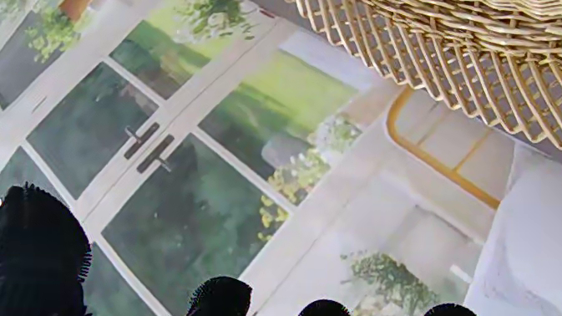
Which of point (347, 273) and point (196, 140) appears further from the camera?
point (196, 140)

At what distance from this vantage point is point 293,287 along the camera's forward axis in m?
0.536

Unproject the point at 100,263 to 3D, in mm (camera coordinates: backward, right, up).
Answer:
(-631, -258, -151)

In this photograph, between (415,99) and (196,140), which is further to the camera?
(196,140)

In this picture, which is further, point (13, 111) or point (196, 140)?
point (13, 111)

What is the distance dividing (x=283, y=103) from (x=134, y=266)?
12.08 inches

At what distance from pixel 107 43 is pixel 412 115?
54.9 cm

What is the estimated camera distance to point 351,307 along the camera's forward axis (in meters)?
0.507

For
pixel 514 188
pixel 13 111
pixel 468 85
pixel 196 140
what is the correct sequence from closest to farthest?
1. pixel 468 85
2. pixel 514 188
3. pixel 196 140
4. pixel 13 111

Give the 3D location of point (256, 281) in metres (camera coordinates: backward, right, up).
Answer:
(-0.553, -0.031, -0.153)

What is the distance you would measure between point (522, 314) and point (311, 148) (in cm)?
30.1

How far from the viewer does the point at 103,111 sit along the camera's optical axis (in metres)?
0.752

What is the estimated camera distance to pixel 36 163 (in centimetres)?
74.4

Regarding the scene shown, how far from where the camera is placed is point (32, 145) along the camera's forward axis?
765 mm

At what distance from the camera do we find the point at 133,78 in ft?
2.505

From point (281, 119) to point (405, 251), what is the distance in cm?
24.6

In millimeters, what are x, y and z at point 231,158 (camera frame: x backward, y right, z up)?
(-637, -70, -2)

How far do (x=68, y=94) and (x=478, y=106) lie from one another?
2.283ft

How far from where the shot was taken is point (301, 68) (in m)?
0.666

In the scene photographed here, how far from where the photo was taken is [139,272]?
0.606 m

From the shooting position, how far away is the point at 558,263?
1.489 ft

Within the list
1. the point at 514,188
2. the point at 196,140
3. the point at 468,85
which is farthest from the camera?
the point at 196,140

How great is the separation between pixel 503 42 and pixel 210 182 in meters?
0.424
